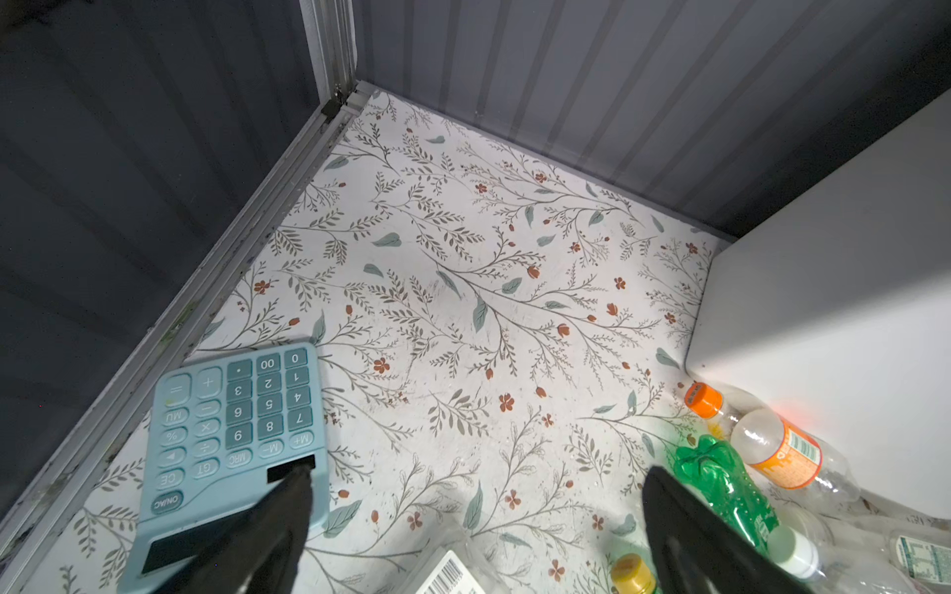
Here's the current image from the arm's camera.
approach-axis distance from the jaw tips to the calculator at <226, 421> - 13 centimeters
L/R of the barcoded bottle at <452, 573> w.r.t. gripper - left
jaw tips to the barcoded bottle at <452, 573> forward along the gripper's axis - 7 centimeters
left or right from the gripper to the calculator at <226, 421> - left
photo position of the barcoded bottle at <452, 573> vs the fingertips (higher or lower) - lower
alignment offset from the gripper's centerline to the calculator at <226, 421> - 19 centimeters left; 11 centimeters down
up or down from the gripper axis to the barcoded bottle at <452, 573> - down
